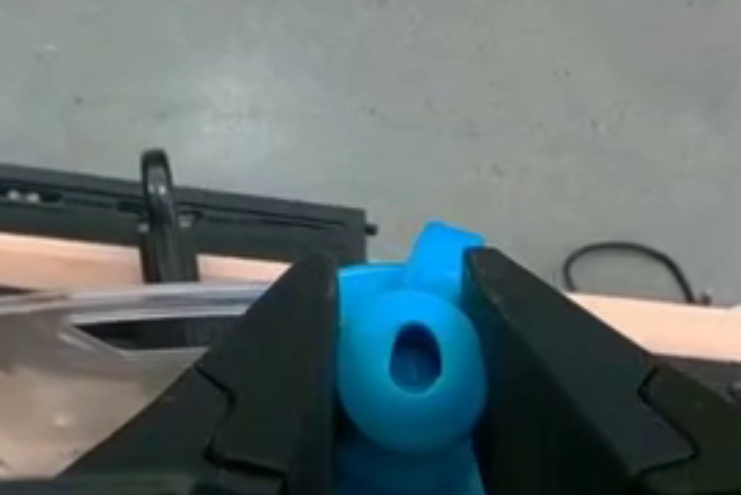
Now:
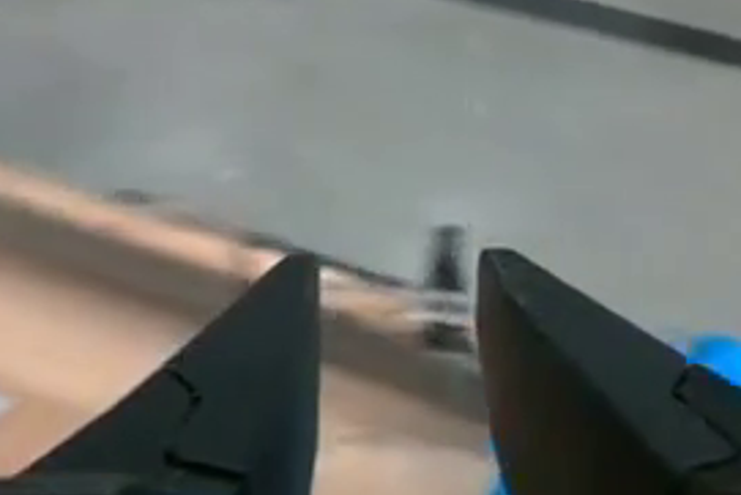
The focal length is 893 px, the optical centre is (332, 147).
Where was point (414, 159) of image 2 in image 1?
[168, 36]
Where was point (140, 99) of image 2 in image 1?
out of view
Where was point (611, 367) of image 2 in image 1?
on the gripper
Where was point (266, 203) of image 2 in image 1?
out of view
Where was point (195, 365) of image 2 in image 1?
on the gripper
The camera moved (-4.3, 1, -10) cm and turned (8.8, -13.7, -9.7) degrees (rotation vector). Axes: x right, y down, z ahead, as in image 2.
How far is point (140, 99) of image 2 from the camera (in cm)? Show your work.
In image 1: out of view, so can't triangulate
Estimated depth ≈ 159.0 cm
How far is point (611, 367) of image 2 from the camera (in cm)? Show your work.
In image 1: it moves with the camera, so can't triangulate
Estimated depth ≈ 7.4 cm
